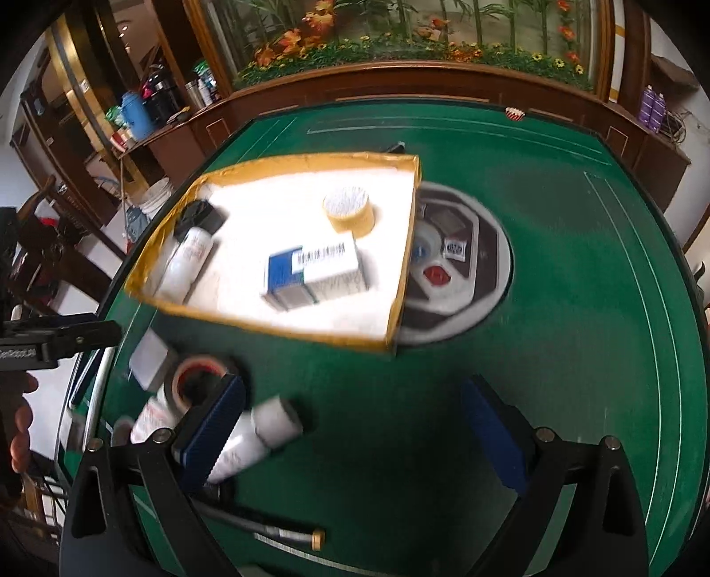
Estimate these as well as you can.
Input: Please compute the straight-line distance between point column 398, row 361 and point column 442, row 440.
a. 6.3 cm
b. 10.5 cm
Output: a.
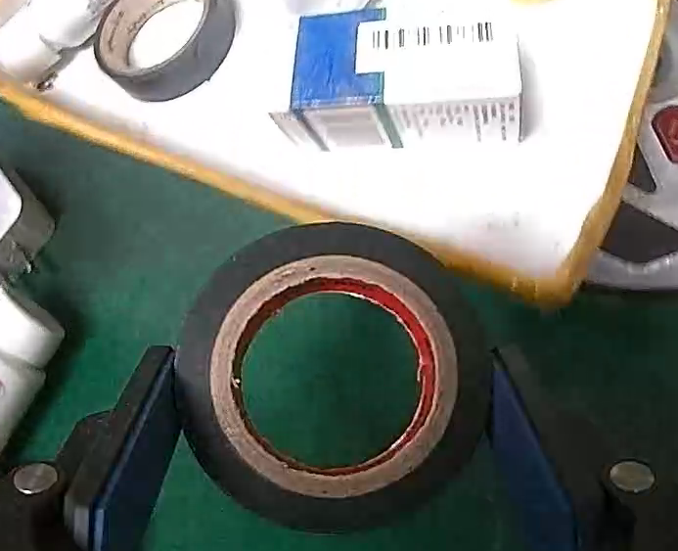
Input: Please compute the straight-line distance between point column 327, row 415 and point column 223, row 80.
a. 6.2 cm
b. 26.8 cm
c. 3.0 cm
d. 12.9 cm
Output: d.
